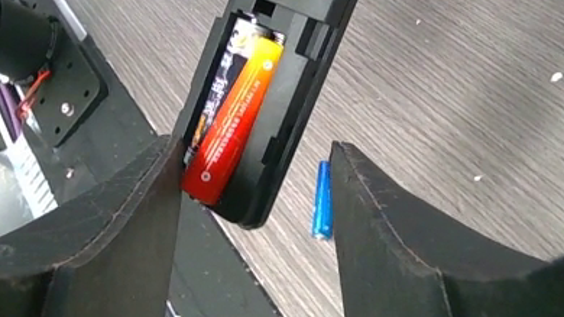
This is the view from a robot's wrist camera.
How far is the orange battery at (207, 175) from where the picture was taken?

137 mm

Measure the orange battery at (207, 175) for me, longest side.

43 mm

